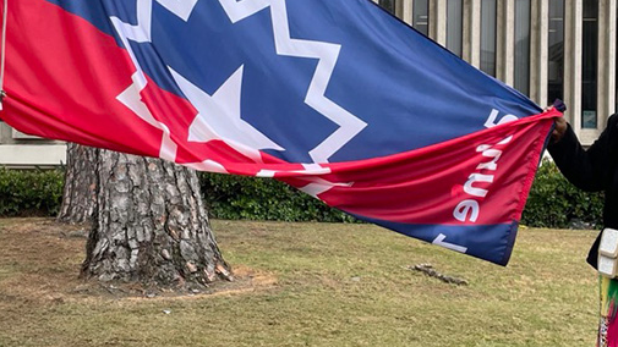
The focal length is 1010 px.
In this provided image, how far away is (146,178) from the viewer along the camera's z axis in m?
9.87

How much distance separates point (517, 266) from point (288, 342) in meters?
5.33

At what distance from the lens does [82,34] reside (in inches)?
189

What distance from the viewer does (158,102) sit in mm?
4845

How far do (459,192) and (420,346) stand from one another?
3.21m

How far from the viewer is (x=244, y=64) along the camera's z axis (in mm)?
4946

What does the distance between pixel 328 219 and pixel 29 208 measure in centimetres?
555

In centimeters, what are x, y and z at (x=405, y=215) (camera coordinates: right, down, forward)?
(48, 21, 504)

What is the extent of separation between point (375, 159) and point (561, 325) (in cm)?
488

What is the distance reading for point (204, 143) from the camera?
4835 mm

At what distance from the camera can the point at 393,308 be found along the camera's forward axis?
31.3ft

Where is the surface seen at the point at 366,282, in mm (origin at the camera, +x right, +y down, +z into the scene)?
(609, 1165, 10793)

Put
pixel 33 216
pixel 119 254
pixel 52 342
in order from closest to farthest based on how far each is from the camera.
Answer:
pixel 52 342 → pixel 119 254 → pixel 33 216

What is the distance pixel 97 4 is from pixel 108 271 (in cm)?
527

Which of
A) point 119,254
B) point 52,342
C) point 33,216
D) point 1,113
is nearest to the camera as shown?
point 1,113

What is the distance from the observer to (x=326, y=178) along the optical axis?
16.1 feet

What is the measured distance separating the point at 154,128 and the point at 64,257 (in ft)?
24.1

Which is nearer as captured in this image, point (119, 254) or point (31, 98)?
point (31, 98)

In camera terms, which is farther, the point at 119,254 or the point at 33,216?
the point at 33,216

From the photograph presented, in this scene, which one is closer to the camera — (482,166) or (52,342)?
(482,166)

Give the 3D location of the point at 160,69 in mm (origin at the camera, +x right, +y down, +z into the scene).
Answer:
(-714, -504, 4875)

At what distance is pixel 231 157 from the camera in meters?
4.84

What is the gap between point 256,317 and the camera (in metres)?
8.71
